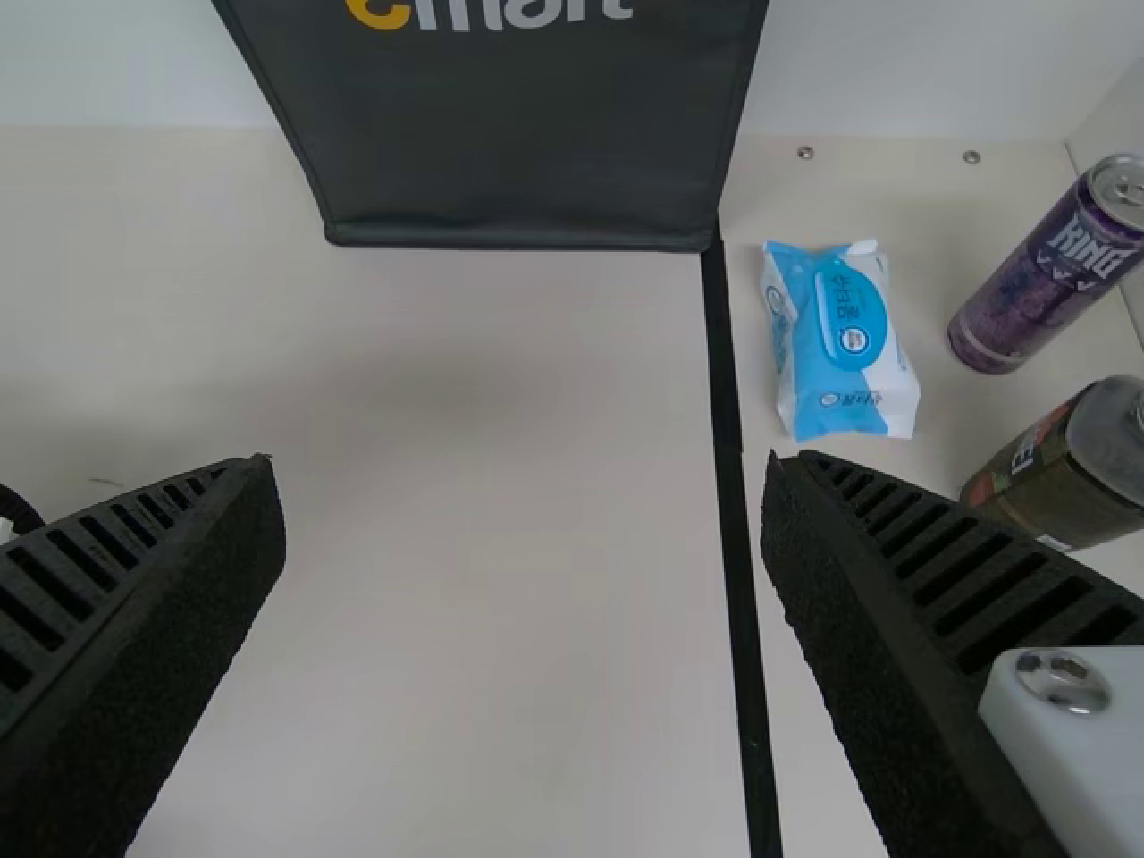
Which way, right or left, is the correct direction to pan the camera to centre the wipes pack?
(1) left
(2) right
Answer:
(2)
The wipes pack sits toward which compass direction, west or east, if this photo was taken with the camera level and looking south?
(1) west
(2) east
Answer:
(1)
